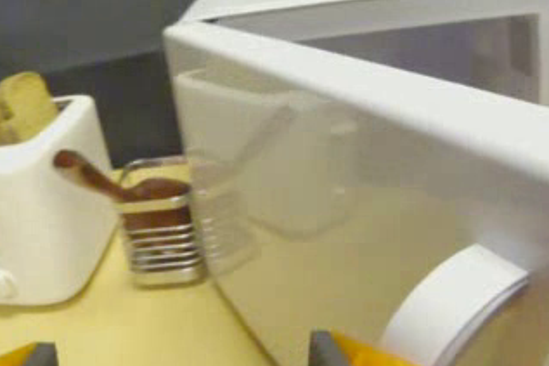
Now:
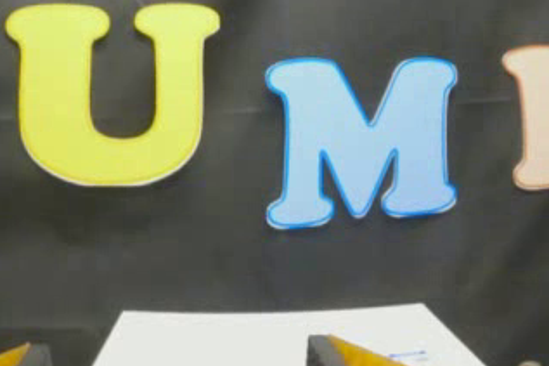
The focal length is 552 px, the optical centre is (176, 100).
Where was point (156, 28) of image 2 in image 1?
out of view
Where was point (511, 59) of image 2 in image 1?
out of view
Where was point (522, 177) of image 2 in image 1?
out of view
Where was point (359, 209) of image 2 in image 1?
out of view
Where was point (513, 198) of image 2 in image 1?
out of view
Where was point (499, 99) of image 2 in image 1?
out of view
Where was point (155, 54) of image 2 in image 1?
out of view
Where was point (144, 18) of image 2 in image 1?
out of view
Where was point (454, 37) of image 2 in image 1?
out of view
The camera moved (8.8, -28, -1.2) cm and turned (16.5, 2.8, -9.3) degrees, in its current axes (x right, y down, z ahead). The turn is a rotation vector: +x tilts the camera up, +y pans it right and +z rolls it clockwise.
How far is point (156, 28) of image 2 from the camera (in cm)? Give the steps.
In image 1: out of view, so can't triangulate
Depth by eye ≈ 92.0 cm
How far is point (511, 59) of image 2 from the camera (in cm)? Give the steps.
In image 1: out of view, so can't triangulate
Depth by eye ≈ 94.5 cm
